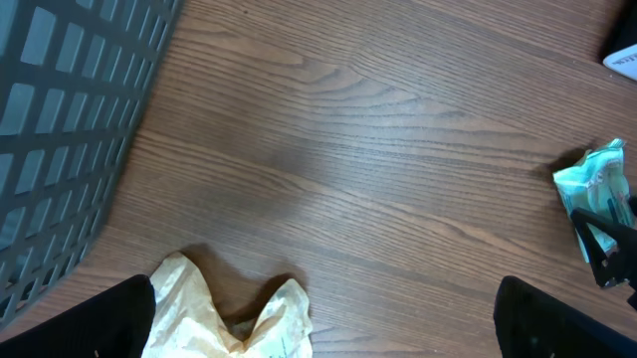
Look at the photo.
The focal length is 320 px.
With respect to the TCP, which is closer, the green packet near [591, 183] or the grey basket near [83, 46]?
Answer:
The grey basket.
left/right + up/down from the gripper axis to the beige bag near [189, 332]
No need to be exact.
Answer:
Left: 0.13 m; down: 0.20 m.
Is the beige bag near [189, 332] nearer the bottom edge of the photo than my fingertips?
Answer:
Yes.
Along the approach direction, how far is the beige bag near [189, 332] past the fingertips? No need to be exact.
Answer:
0.14 m.
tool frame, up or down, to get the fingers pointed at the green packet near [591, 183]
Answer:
Down.
